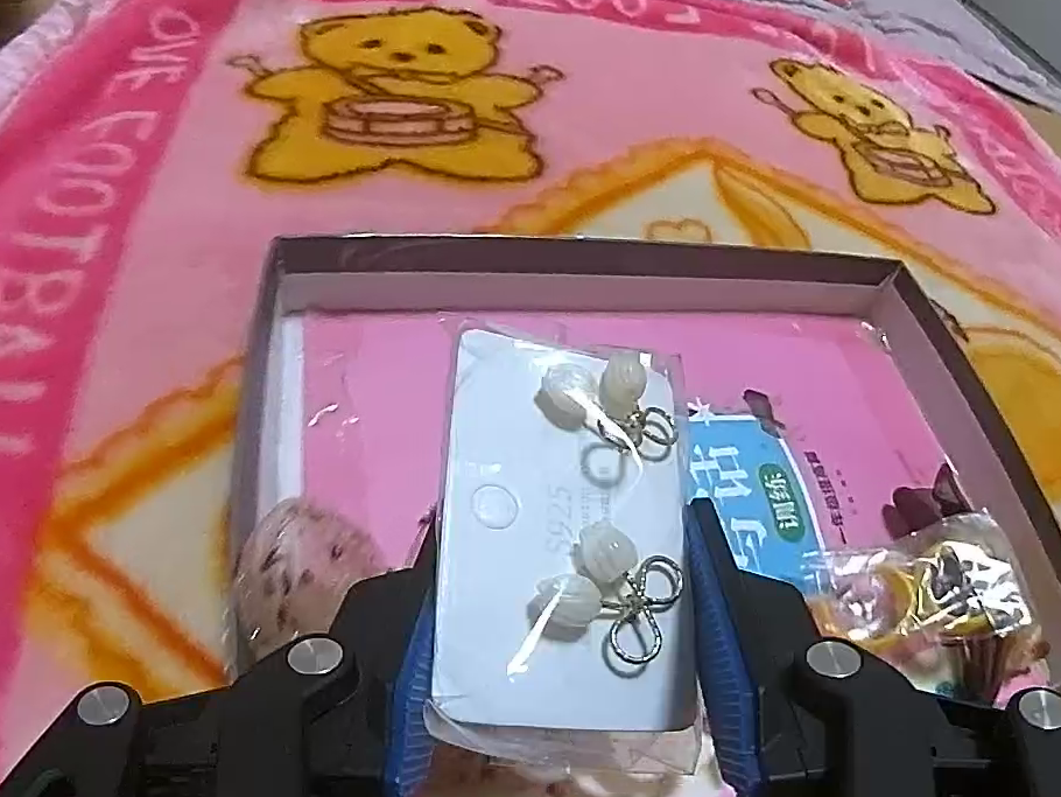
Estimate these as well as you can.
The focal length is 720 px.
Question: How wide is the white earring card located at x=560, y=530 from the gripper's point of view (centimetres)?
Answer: Looks like 3.6 centimetres.

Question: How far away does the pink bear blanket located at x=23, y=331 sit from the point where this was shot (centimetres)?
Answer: Its depth is about 23.6 centimetres.

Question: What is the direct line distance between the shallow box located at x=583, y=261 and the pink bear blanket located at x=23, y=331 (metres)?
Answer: The distance is about 0.243 metres.

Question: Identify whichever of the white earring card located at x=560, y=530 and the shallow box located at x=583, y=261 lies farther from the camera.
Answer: The shallow box is deeper.

